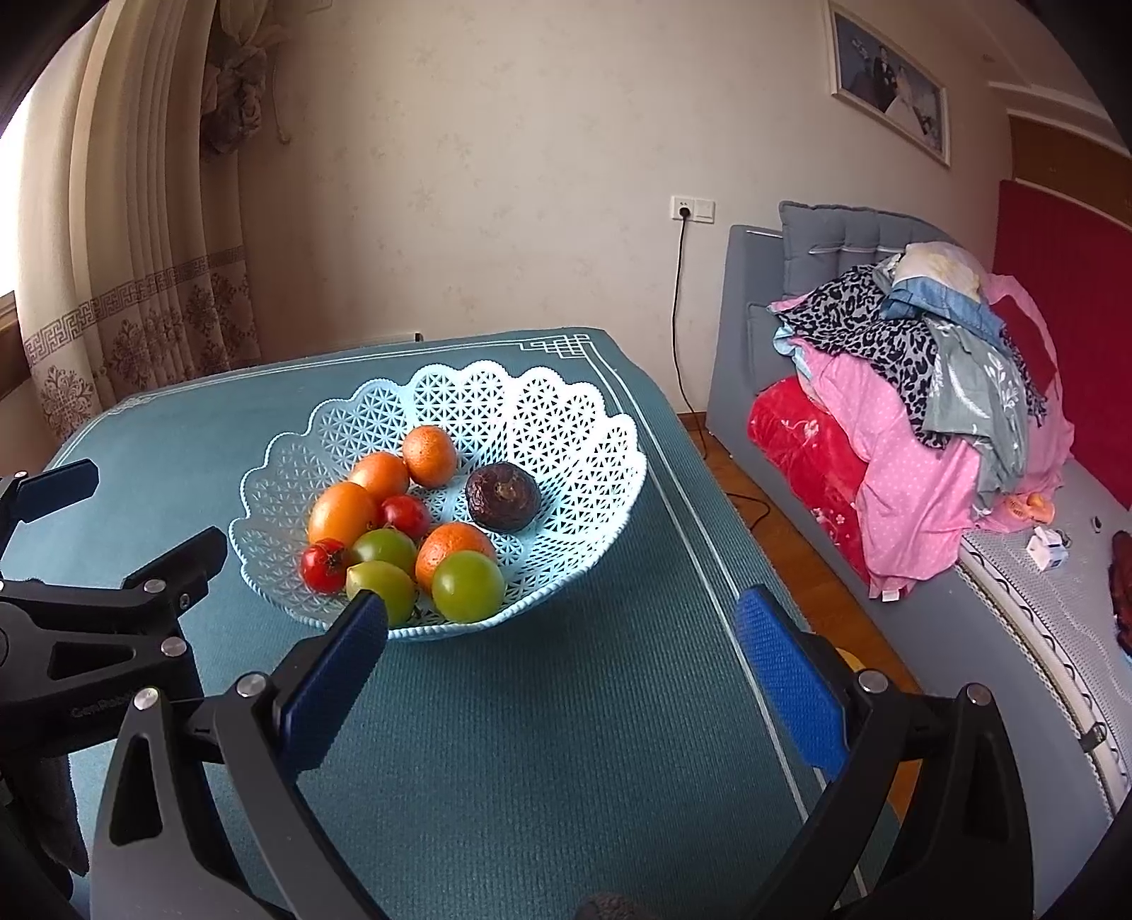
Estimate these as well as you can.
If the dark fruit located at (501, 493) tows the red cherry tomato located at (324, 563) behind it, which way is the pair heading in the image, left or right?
right
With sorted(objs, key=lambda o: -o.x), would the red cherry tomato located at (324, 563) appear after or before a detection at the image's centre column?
after
